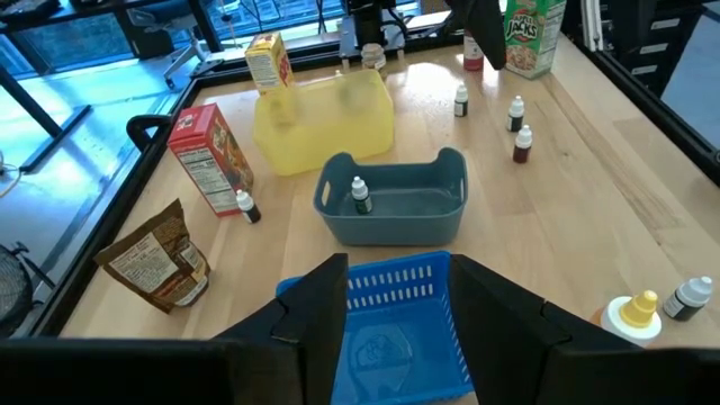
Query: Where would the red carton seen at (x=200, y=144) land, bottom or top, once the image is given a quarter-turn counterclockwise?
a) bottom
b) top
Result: a) bottom
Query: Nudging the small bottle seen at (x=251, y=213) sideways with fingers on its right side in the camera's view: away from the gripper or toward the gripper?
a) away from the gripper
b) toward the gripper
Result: a) away from the gripper
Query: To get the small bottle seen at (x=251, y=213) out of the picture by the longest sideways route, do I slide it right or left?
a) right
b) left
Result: a) right
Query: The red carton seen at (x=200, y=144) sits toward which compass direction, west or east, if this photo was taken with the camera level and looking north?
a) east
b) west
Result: b) west
